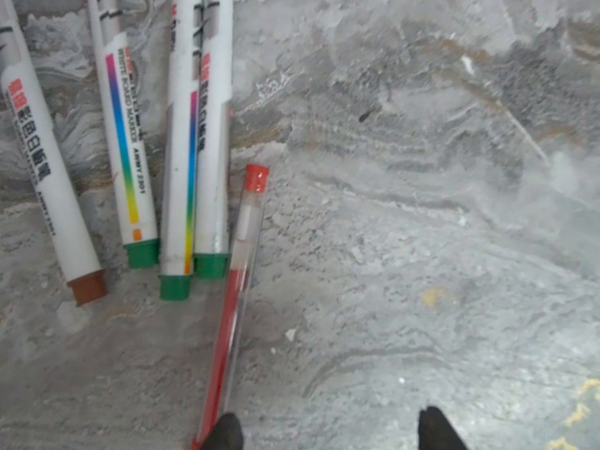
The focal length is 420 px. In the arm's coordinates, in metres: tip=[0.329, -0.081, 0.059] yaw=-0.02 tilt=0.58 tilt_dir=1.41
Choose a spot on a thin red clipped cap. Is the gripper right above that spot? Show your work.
Thin red clipped cap: pixel (256, 173)
Where the gripper would land: (311, 370)
Gap right in the picture ≈ -0.019 m
Gap up in the picture ≈ 0.063 m
Picture right, in the arm's axes = (cos(yaw), sin(yaw)) = (cos(-0.02), sin(-0.02)) = (1.000, -0.020)
Picture up, in the arm's axes = (-sin(yaw), cos(yaw)) = (0.020, 1.000)
Move = gap right * picture right + gap up * picture up = -0.019 * (1.000, -0.020) + 0.063 * (0.020, 1.000) = (-0.018, 0.063) m
Target = tip + move = (0.329, -0.081) + (-0.018, 0.063) = (0.311, -0.018) m
Distance to move = sqrt((-0.018)^2 + 0.063^2) = 0.066 m
Lined up (within 0.02 m)? 0.066 >= 0.02, so no
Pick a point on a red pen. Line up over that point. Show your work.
Red pen: pixel (244, 248)
Where the gripper would land: (311, 370)
Gap right in the picture ≈ -0.023 m
Gap up in the picture ≈ 0.039 m
Picture right, in the arm's axes = (cos(yaw), sin(yaw)) = (cos(-0.02), sin(-0.02)) = (1.000, -0.020)
Picture up, in the arm's axes = (-sin(yaw), cos(yaw)) = (0.020, 1.000)
Move = gap right * picture right + gap up * picture up = -0.023 * (1.000, -0.020) + 0.039 * (0.020, 1.000) = (-0.022, 0.039) m
Target = tip + move = (0.329, -0.081) + (-0.022, 0.039) = (0.307, -0.042) m
Distance to move = sqrt((-0.022)^2 + 0.039^2) = 0.045 m
Lined up before the move (within 0.02 m)? 0.045 >= 0.02, so no
